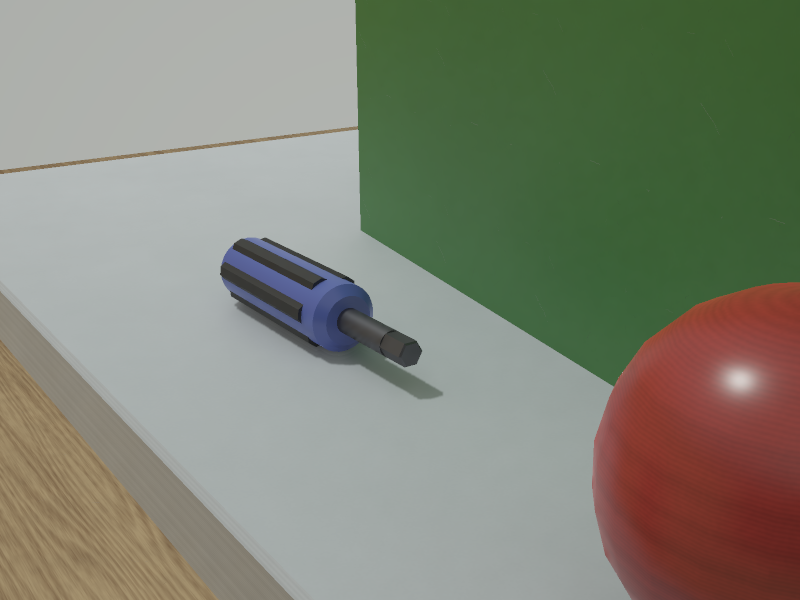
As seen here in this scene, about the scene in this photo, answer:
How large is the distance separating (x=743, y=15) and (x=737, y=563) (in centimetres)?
13.6

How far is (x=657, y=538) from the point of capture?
161 mm

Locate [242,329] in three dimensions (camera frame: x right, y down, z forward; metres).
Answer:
(-0.052, 0.010, 0.353)

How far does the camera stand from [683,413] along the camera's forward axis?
16.0cm

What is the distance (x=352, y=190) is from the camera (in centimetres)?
53.7

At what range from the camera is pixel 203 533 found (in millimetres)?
253

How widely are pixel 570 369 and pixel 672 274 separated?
0.055m

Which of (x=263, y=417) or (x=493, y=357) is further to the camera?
(x=493, y=357)

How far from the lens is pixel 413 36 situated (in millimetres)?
391

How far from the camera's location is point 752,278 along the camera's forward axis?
0.247m

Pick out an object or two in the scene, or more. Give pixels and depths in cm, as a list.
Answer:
- screwdriver (310, 300): 32.4 cm

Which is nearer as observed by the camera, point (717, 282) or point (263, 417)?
point (717, 282)

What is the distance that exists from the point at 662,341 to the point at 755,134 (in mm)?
85

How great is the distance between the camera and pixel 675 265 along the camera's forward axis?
0.893 feet

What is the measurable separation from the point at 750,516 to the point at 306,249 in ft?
1.007

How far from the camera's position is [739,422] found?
0.503 feet

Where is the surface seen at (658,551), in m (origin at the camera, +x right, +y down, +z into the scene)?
(0.039, 0.038, 0.161)

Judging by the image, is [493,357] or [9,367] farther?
[9,367]
